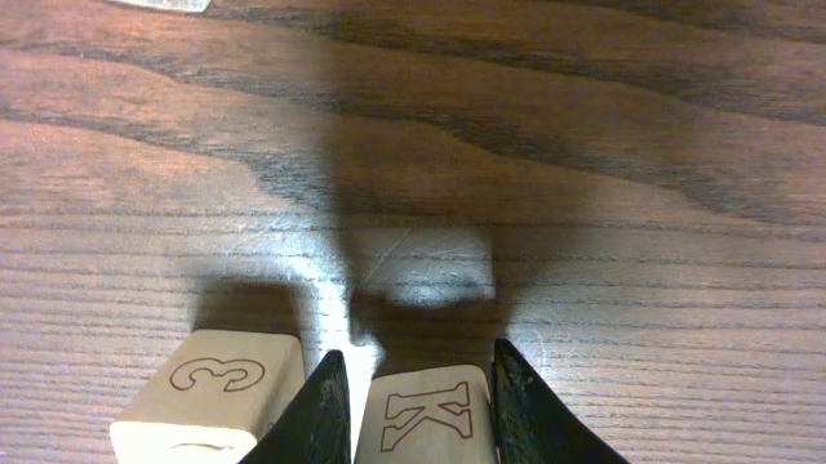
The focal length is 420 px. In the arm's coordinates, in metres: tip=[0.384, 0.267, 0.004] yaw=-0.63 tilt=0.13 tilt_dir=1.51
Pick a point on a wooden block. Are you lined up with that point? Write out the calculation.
Wooden block: pixel (426, 424)
Going straight down, the gripper lands at: (407, 383)
Gap right in the picture ≈ 0.005 m
Gap up in the picture ≈ 0.000 m
Picture right, in the arm's axes = (cos(yaw), sin(yaw)) = (cos(-0.63), sin(-0.63)) = (0.808, -0.589)
Picture up, in the arm's axes = (-sin(yaw), cos(yaw)) = (0.589, 0.808)
Move = gap right * picture right + gap up * picture up = 0.005 * (0.808, -0.589) + 0.000 * (0.589, 0.808) = (0.004, -0.003) m
New position = tip + move = (0.384, 0.267) + (0.004, -0.003) = (0.388, 0.264) m
Distance to move = sqrt(0.004^2 + (-0.003)^2) = 0.005 m
Lined up (within 0.02 m)? 0.005 < 0.02, so yes
